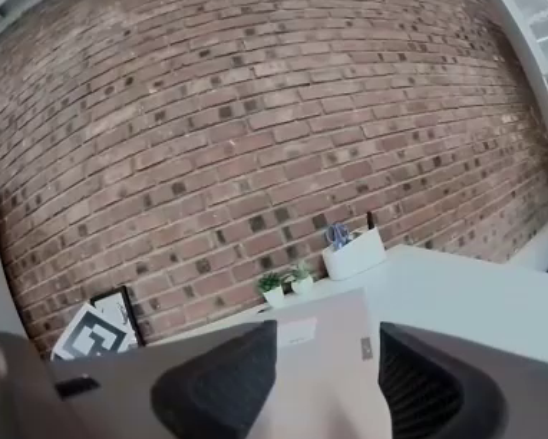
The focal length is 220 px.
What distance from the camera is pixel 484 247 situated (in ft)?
2.294

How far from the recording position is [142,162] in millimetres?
641

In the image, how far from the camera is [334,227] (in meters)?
0.648

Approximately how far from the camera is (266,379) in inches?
3.56

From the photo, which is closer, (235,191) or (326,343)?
(326,343)

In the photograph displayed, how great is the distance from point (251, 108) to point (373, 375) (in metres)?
0.717

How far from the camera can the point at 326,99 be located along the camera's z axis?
662 millimetres

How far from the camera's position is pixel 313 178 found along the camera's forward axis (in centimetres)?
66.2

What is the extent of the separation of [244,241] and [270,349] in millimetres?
564

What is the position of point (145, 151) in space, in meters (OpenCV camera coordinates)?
(-0.404, -0.205, 0.641)

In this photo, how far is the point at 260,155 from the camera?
655mm

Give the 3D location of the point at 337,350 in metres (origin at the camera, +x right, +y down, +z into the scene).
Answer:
(0.070, 0.158, 0.228)

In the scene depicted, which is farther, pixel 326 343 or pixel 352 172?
pixel 352 172

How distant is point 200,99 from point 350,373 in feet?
2.533

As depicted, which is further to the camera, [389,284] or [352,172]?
[352,172]

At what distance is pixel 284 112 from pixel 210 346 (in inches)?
27.63

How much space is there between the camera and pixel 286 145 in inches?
25.90

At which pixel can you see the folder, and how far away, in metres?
(322, 402), 0.162 metres
